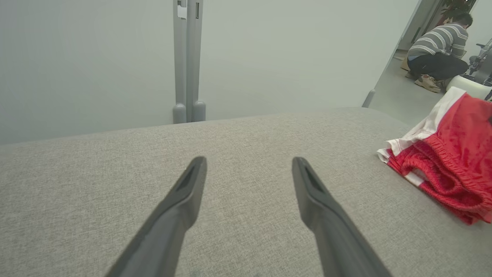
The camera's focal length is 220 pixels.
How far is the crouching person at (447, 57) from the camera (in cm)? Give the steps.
Physical size ≈ 52.6 cm
Edge pixels: (428, 32), (460, 74)
Size in the image = √((460 − 428)² + (74 − 32)²) = 53 px
Distance from the camera = focal length × physical size ÷ size in the image = 220 × 52.6 ÷ 53 = 218.3 cm
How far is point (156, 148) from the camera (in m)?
0.258
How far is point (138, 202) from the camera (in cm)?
18.9
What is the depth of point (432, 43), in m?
2.033
